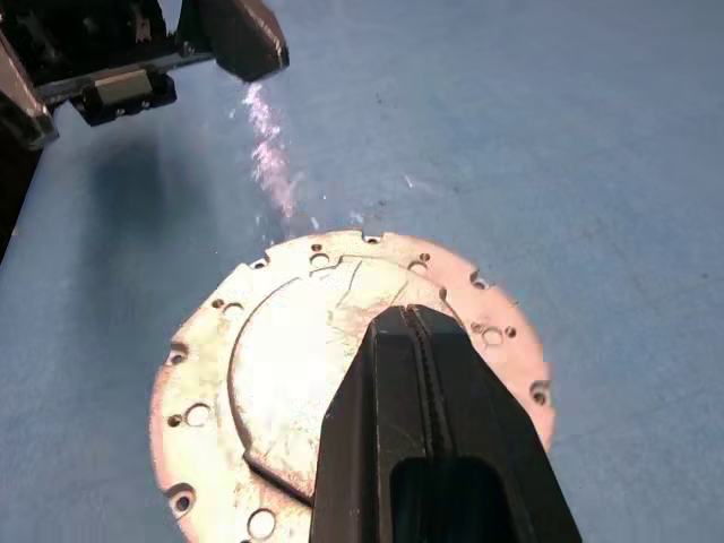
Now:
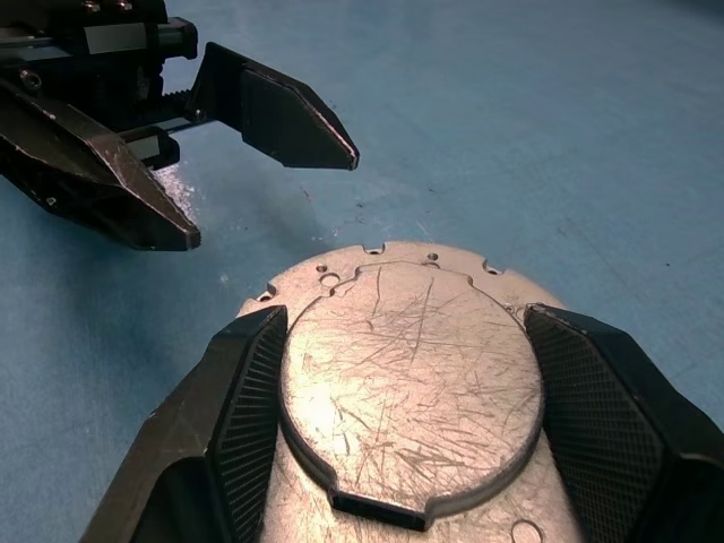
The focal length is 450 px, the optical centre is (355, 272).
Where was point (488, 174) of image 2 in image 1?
[520, 172]
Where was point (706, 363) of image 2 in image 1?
[720, 390]
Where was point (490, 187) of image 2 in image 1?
[519, 185]
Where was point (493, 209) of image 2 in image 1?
[517, 209]
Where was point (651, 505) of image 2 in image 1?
on the gripper
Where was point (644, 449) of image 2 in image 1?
on the gripper
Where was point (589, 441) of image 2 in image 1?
on the gripper
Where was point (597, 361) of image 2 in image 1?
on the gripper
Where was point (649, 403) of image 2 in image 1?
on the gripper
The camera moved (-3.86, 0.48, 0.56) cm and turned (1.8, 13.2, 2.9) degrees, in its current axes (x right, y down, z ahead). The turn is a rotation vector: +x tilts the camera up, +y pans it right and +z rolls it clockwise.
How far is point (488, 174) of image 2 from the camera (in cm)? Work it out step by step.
In image 1: (520, 172)
Lens distortion: small
With the camera's turn undone = (520, 172) rotated by (-1.8, -13.2, -2.9) degrees = (405, 186)
Parallax in x = 405 - 488 = -83 px
Pixels from centre = 405 - 355 = 50 px
Depth = (focal length * move right - pixels from centre * move ahead) / parallax = (450 * (-3.86) - 50 * 0.56) / (-83) = (-1737 - 28) / (-83) = -1765 / (-83) = 21.3 cm
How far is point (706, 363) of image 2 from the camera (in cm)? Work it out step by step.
In image 1: (720, 390)
Lens distortion: small
With the camera's turn undone = (720, 390) rotated by (-1.8, -13.2, -2.9) degrees = (580, 374)
Parallax in x = 580 - 706 = -126 px
Pixels from centre = 580 - 355 = 225 px
Depth = (focal length * move right - pixels from centre * move ahead) / parallax = (450 * (-3.86) - 225 * 0.56) / (-126) = (-1737 - 126) / (-126) = -1863 / (-126) = 14.8 cm
